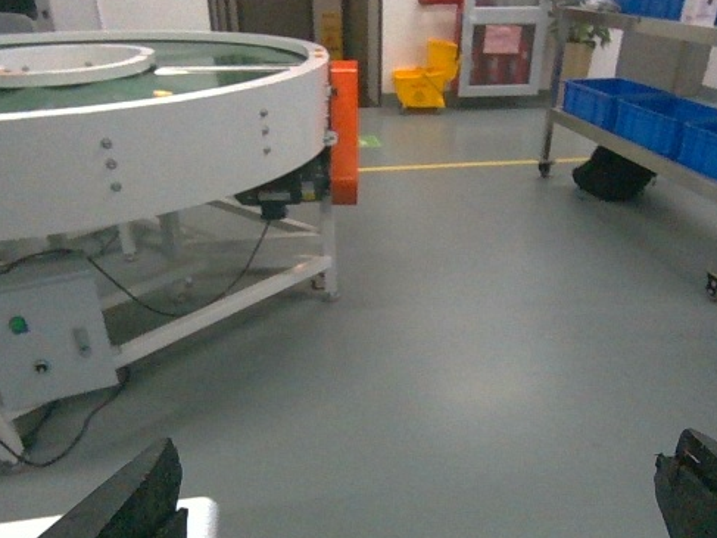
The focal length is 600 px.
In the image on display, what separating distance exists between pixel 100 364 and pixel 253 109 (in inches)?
28.13

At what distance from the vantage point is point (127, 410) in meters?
1.657

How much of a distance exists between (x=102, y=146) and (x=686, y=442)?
50.31 inches

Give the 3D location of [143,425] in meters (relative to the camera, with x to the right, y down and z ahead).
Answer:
(-0.580, 0.424, 1.598)

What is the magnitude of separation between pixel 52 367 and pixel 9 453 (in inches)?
10.02

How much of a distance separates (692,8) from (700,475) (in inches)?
109.45

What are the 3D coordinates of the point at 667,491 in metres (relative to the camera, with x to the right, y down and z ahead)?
(0.053, 0.038, 0.098)

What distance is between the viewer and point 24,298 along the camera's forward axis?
1.308 meters

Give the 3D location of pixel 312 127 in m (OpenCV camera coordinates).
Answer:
(-0.125, -0.388, 1.680)

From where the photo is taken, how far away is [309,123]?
165.1 centimetres

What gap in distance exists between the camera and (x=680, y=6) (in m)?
2.448

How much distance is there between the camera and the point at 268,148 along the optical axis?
1493mm

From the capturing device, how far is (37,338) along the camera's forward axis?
53.14 inches

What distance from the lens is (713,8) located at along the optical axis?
2.329m

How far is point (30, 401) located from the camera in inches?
54.79

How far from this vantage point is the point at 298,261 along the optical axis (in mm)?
2128

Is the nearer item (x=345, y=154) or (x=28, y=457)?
(x=28, y=457)

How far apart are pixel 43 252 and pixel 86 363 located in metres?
0.279

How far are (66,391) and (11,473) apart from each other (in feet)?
0.842
